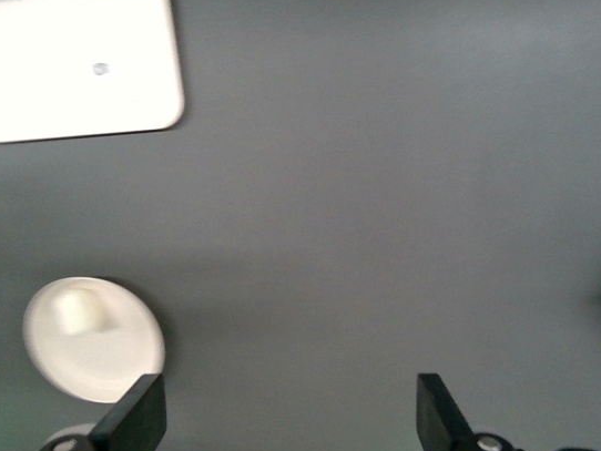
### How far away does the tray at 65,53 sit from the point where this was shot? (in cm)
54.5 centimeters

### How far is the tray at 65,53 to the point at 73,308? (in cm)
32.9 centimeters

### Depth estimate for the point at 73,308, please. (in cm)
58.0 centimeters

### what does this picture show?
a plain grey surface with a round white dish holding a small pale object, part of a white rounded-corner item in the top left, and two black gripper fingers at the bottom.

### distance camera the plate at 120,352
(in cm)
62.6 centimeters

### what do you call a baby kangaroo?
a baby kangaroo is called a joey.

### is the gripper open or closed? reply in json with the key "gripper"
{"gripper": "open"}

